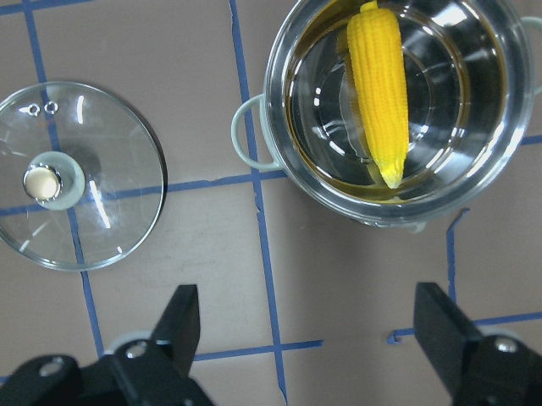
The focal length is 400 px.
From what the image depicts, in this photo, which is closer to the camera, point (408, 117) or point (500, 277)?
point (408, 117)

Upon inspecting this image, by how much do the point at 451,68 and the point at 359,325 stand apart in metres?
0.334

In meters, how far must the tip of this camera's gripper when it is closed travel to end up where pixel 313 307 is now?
0.381

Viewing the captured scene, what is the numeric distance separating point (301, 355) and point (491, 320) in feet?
0.847

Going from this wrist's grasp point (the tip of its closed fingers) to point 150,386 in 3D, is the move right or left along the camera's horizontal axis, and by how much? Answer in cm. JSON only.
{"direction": "left", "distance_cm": 3.8}

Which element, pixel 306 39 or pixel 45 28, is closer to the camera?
pixel 306 39

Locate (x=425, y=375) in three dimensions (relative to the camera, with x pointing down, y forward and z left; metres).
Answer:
(0.238, 0.542, -0.202)

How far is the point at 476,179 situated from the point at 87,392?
35.9 cm

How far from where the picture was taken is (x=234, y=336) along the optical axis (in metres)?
0.530

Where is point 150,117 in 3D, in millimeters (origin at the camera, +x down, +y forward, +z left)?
(-103, 482, 155)

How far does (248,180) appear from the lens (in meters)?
0.495

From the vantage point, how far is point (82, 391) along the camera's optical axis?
3.73 inches

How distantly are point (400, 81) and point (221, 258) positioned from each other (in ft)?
0.982

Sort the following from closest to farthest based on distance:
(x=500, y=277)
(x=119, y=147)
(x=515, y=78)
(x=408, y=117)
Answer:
1. (x=515, y=78)
2. (x=408, y=117)
3. (x=119, y=147)
4. (x=500, y=277)

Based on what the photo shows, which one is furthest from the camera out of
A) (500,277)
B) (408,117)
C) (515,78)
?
(500,277)

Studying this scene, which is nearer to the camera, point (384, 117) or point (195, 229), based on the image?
point (384, 117)

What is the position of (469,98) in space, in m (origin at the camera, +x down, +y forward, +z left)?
(-0.107, 0.408, -0.198)

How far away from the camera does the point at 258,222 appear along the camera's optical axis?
0.505 m

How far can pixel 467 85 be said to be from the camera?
408mm

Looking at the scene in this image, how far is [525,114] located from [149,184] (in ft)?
1.347

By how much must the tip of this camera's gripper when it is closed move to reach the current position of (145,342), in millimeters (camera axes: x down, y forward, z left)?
(-1, -54, 47)

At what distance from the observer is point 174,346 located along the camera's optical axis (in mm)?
112

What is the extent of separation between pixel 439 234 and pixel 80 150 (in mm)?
463

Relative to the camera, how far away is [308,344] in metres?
0.533

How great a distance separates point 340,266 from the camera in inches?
20.27

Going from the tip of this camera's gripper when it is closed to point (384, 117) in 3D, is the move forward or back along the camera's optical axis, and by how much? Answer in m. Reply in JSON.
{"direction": "forward", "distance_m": 0.233}

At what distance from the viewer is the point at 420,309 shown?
141 mm
